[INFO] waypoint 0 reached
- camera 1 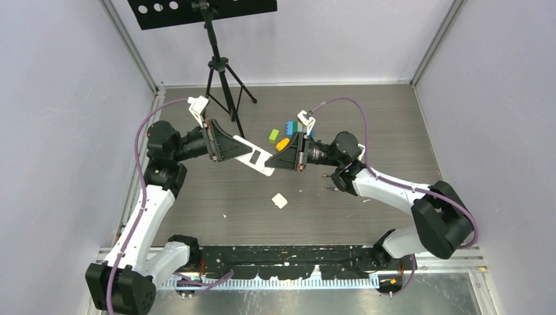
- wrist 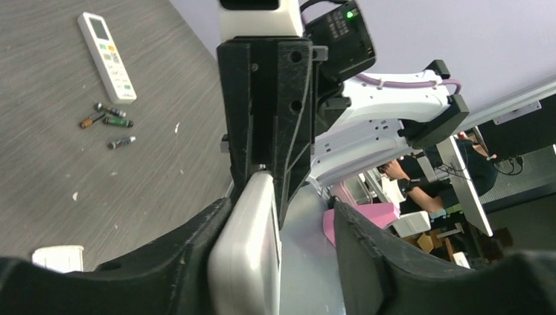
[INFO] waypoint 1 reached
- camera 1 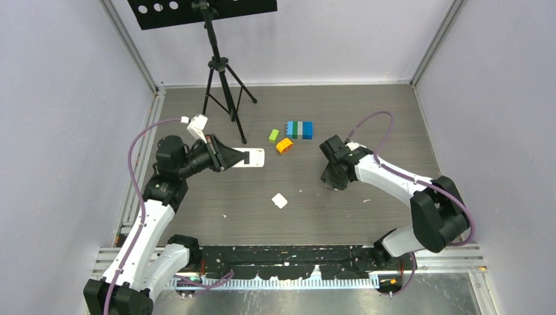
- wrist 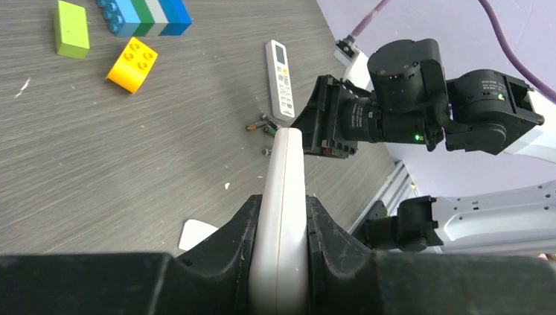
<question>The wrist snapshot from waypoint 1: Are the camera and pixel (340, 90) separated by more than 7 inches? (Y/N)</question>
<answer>Y</answer>
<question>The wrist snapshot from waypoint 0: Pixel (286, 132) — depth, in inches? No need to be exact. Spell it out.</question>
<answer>eight inches</answer>
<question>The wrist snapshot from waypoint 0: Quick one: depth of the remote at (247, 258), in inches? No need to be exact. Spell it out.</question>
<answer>four inches</answer>
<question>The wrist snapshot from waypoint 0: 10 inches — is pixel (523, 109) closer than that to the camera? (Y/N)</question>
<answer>N</answer>
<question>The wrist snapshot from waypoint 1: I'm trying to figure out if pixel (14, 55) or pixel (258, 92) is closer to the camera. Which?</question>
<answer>pixel (14, 55)</answer>
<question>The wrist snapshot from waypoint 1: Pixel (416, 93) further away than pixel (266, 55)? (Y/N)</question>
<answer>N</answer>
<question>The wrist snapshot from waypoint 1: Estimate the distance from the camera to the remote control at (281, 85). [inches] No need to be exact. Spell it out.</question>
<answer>twenty-two inches</answer>
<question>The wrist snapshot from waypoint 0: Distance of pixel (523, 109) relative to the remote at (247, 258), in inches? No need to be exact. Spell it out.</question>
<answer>forty inches</answer>
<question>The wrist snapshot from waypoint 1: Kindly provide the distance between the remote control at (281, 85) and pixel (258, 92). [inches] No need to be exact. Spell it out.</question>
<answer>two inches</answer>
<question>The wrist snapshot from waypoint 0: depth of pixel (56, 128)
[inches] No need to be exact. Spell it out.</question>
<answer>sixteen inches</answer>
